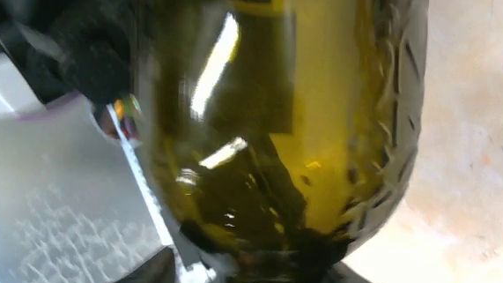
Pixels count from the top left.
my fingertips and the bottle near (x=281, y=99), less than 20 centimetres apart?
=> Yes.
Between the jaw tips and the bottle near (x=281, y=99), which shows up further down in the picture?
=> The jaw tips.
